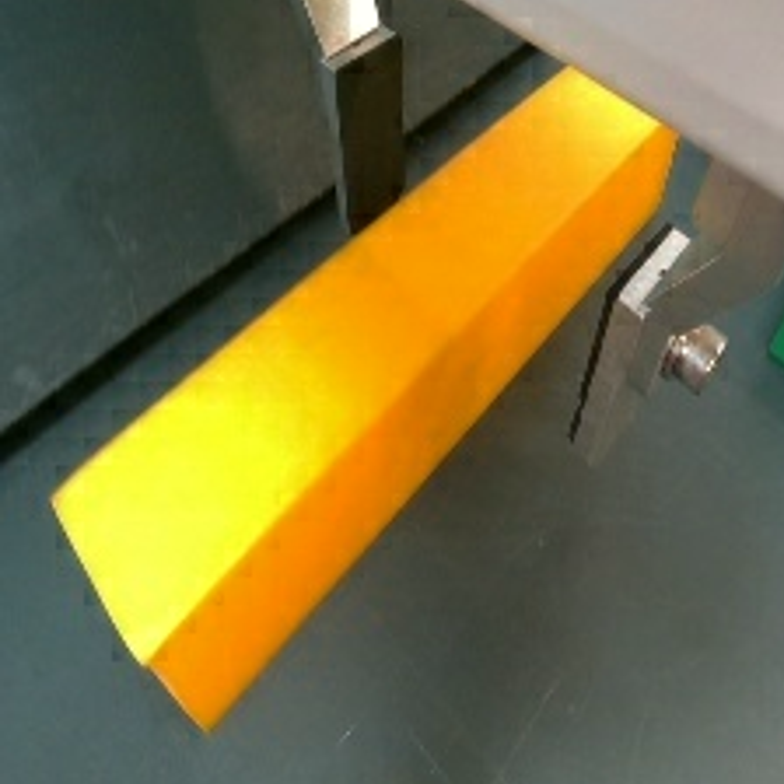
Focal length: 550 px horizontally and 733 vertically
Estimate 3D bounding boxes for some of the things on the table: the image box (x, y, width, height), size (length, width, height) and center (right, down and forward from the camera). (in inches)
yellow rectangular block: [52, 70, 624, 658], [7.3, 1.5, 1.4], [0.5, -0.5, 6.2] in

